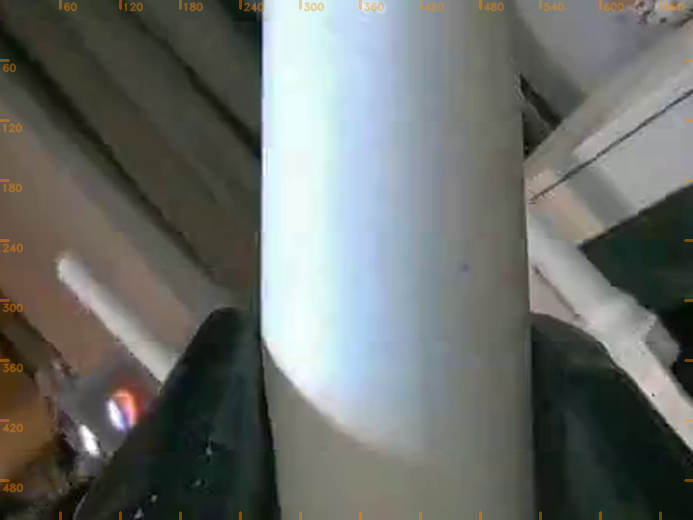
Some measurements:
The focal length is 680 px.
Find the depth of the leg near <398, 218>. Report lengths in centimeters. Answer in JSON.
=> {"estimate_cm": 8.7}
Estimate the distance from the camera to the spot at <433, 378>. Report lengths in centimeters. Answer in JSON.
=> {"estimate_cm": 8.4}
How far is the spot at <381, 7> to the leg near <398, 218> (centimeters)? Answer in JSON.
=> {"estimate_cm": 2.9}
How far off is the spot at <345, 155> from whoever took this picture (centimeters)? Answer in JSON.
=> {"estimate_cm": 9.0}
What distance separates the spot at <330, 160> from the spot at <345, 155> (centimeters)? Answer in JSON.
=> {"estimate_cm": 0.2}
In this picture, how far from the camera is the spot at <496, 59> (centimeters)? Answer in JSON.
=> {"estimate_cm": 9.6}
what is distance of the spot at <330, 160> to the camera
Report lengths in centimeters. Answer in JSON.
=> {"estimate_cm": 9.1}
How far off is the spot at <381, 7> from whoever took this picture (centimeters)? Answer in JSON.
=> {"estimate_cm": 9.2}
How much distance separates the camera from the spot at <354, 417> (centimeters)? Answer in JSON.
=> {"estimate_cm": 8.3}
